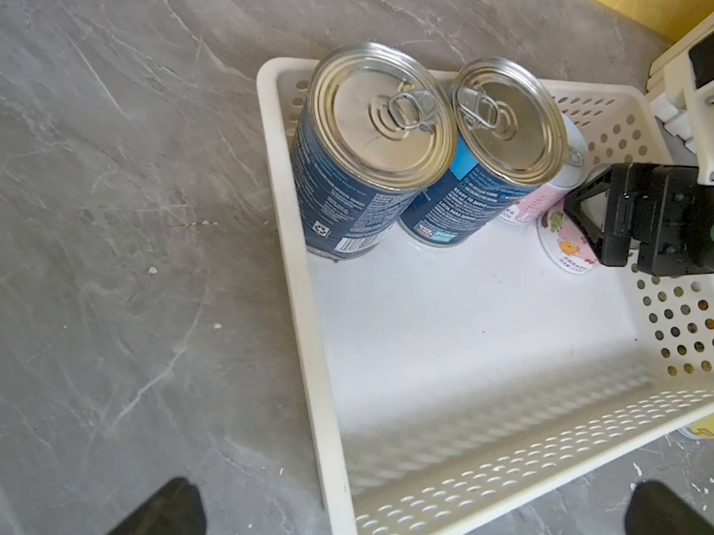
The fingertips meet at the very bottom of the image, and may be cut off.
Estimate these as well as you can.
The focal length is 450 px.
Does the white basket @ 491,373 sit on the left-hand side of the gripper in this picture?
No.

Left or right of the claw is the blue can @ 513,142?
Right.

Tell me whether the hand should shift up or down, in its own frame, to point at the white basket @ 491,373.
Down.

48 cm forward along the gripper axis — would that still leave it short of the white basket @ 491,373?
No.

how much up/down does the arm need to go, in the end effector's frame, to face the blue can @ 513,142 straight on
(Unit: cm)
1.8 cm up.

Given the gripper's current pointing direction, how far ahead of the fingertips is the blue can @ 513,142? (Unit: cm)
21.9 cm.

